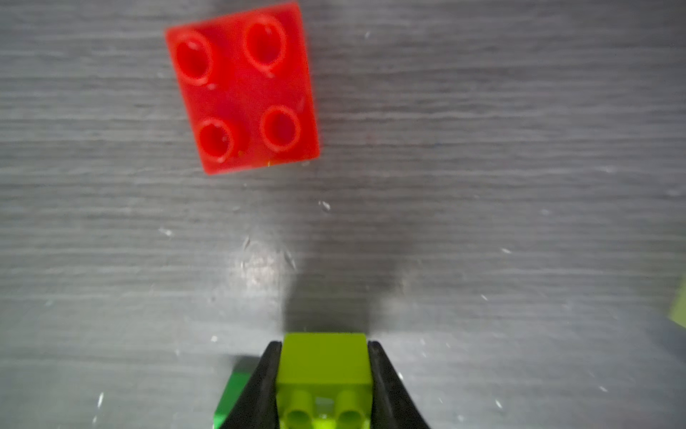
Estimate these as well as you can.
Please say distance from gripper finger tip until the yellow-green brick at (324, 364). Measure in centimeters. Number only.
1.7

Gripper-to-red brick at (243, 87) alignment offset, please. Measure in centimeters.
left 2.2, up 8.8

